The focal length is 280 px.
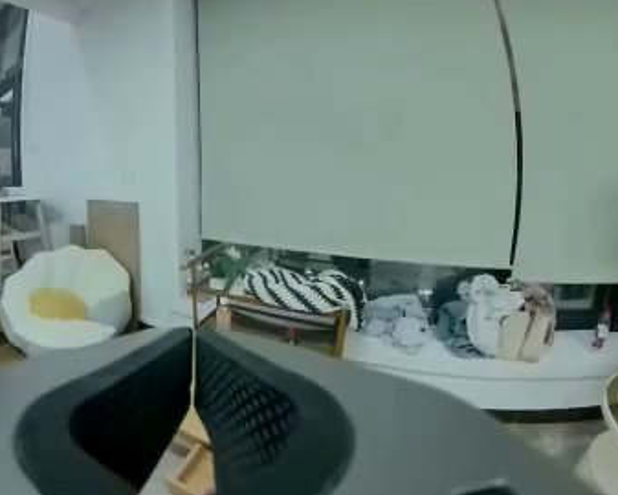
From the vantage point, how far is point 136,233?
63.51 inches

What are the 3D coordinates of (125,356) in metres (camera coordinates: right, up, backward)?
(-0.055, -0.038, -0.075)

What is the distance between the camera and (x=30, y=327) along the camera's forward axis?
1.065m

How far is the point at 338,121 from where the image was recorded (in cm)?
137.4

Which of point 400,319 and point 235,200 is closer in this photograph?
point 400,319

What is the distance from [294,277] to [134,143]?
131.1 cm

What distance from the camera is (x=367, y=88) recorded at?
130.2 cm

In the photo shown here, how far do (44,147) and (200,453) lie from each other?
289.0cm

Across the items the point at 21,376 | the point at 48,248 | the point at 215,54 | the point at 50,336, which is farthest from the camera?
the point at 48,248

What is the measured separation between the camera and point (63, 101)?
1.545 meters

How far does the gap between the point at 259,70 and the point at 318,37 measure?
37.2 cm

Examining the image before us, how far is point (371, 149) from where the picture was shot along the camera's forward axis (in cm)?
137.9

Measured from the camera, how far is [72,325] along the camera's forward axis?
4.095 ft

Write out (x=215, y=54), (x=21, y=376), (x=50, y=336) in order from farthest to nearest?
(x=215, y=54), (x=50, y=336), (x=21, y=376)

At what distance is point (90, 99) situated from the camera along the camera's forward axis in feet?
4.810

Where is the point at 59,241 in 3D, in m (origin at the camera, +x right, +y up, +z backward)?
(-2.036, -0.026, -1.710)

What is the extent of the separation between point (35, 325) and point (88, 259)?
2.035 ft

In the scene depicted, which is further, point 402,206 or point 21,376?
point 402,206

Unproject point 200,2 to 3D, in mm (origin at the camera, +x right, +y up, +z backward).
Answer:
(-572, 1604, -1310)

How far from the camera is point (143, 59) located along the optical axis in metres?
1.288

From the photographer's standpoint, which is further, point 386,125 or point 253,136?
point 253,136

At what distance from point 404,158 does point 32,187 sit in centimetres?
343.0

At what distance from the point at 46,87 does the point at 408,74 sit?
3.051 meters
